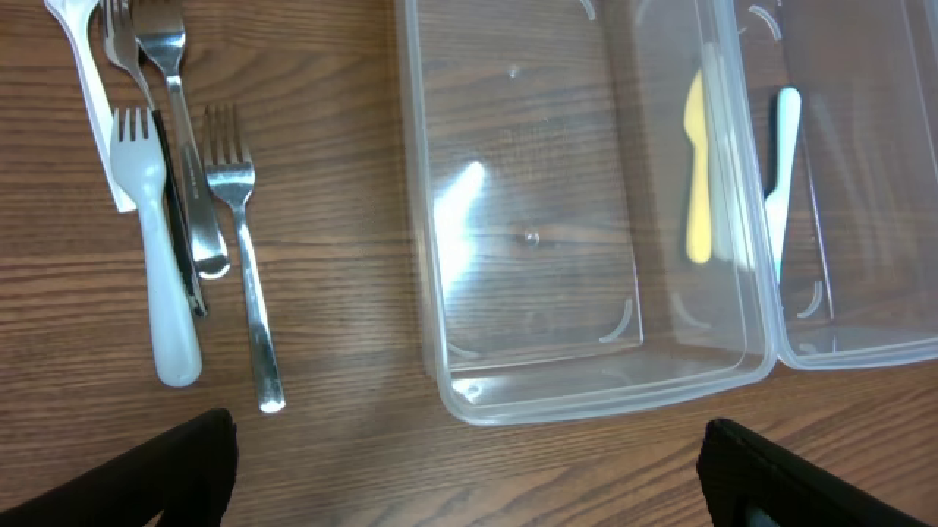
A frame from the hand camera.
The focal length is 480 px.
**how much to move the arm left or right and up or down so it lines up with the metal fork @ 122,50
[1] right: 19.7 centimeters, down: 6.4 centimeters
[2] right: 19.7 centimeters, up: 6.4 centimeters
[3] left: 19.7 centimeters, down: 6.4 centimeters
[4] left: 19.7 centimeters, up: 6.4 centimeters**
4

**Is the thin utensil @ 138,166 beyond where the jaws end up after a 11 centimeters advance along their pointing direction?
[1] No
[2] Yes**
2

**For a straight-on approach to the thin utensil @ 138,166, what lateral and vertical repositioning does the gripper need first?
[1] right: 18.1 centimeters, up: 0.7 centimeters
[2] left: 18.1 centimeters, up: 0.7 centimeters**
2

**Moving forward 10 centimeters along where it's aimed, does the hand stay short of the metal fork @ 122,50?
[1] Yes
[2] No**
1

